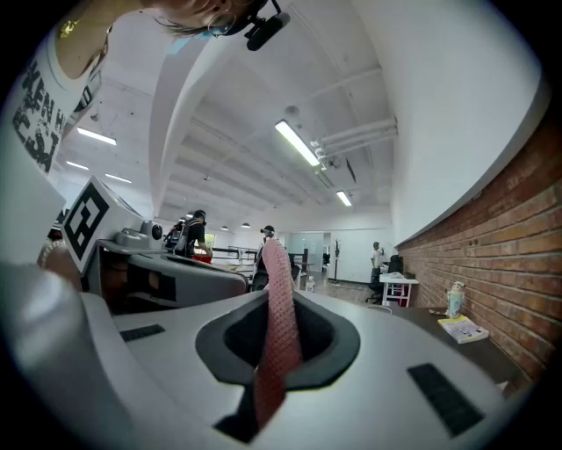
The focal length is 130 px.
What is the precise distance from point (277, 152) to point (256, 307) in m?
3.491

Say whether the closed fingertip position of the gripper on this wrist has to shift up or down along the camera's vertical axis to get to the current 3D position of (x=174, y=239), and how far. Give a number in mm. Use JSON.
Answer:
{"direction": "down", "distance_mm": 158}

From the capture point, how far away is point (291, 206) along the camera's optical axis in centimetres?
667.0

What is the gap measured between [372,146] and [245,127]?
2.624 metres

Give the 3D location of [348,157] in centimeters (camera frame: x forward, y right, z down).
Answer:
(272.4, 151.4, -154.1)

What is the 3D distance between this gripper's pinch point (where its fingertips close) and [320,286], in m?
4.993

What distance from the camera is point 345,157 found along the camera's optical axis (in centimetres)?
252.6

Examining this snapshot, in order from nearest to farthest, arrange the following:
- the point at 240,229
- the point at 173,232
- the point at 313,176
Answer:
1. the point at 173,232
2. the point at 313,176
3. the point at 240,229

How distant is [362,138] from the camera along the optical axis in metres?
1.627

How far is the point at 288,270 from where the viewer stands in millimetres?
98

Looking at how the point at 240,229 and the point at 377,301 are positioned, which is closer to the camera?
the point at 377,301

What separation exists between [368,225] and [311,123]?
450.2cm

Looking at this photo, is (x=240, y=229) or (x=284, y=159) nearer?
(x=284, y=159)

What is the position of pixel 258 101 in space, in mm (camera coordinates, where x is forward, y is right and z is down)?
(1638, -403, -1950)

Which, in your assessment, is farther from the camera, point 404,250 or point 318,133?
point 404,250

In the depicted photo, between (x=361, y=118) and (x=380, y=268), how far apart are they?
13.956ft

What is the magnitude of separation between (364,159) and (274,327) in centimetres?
359.1

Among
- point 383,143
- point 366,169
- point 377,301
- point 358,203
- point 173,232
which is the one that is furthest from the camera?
point 358,203

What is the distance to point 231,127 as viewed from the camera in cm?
220.0

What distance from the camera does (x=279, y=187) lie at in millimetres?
5183

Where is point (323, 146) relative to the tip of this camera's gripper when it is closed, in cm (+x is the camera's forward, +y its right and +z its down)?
(191.6, 69.2, -137.7)

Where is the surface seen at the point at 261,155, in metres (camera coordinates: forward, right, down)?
(3.187, -0.589, -1.784)

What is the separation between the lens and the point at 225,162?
3472mm

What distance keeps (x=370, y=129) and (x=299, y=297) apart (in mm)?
2325

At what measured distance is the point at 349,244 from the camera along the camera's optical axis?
17.081ft

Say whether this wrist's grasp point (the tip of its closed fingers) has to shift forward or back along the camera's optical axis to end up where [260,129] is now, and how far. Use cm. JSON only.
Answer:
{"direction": "forward", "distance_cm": 210.3}

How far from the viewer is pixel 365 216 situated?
16.328 feet
